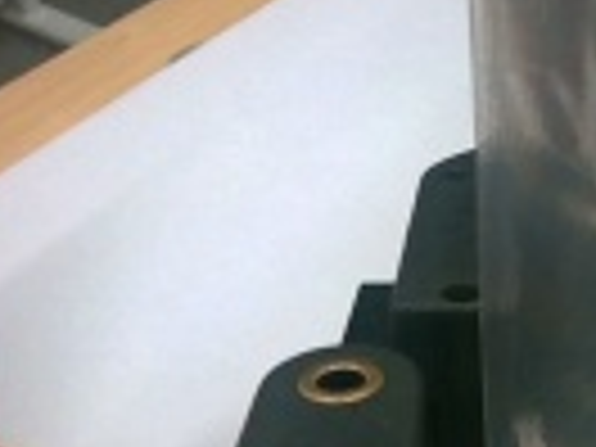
- From the camera, how far is the surface at (205, 182)? (Unit: millimeters)
- Approximately 481 mm.
- Which one is closer to the lens, the surface at (295, 435) or the surface at (79, 124), in this image?
- The surface at (295, 435).
- Distance of the surface at (273, 74) from the lens? (Unit: millimeters)
- Approximately 544 mm.
- The surface at (331, 178) — depth? (Unit: millimeters)
- Approximately 468 mm.
- camera to the surface at (214, 124) distance pls
(Unit: millimeters)
- Approximately 517 mm.
- What is the depth value of the surface at (399, 164)? (Unit: millimeters)
- Approximately 468 mm.
